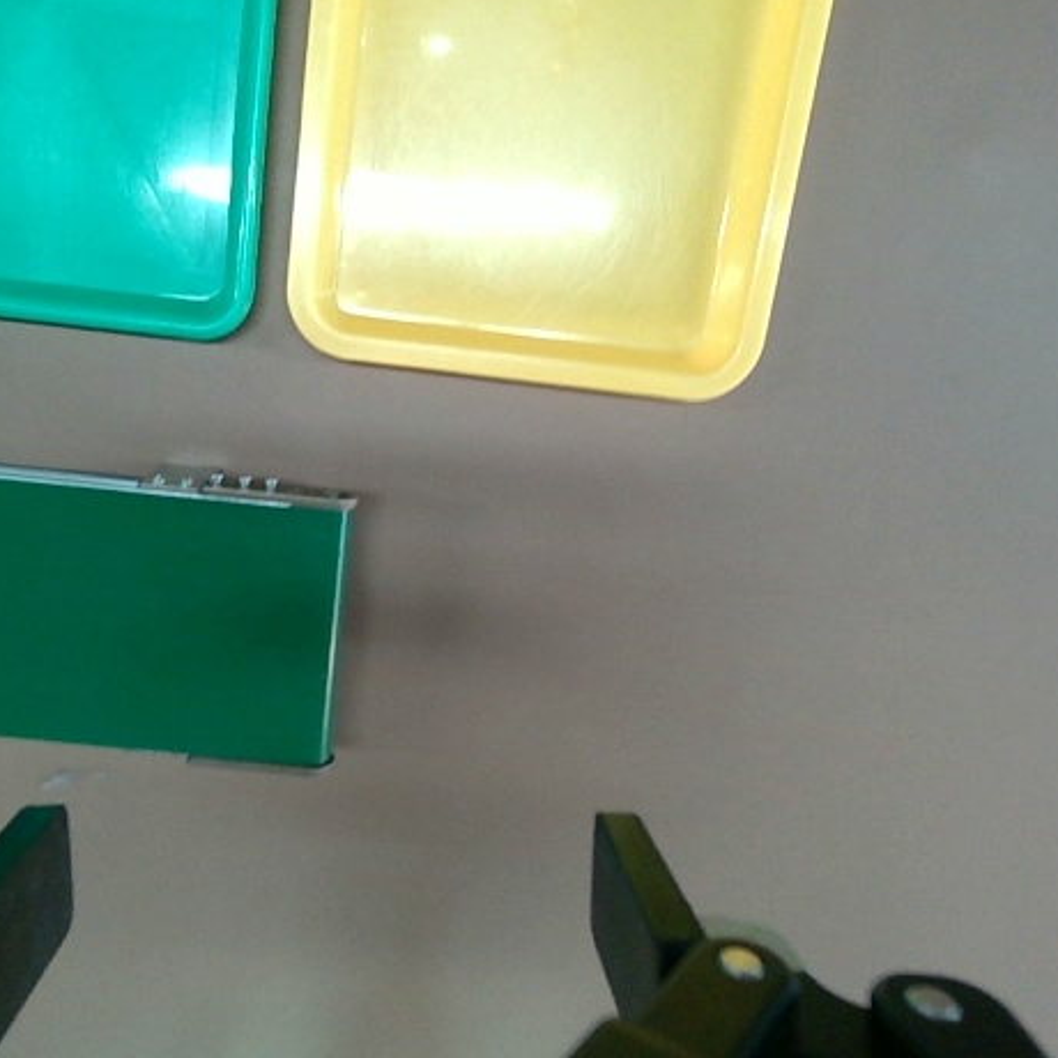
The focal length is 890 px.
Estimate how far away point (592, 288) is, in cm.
51.1
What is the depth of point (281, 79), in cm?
48.4
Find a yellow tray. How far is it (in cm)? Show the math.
Pixel: (555, 139)
Edge pixels: (303, 138), (793, 180)
Size in the image = √((793 − 303)² + (180 − 138)²) = 492 px
Physical size ≈ 26.4 cm
Distance = focal length × physical size ÷ size in the image = 890 × 26.4 ÷ 492 = 47.8 cm
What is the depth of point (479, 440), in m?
0.532
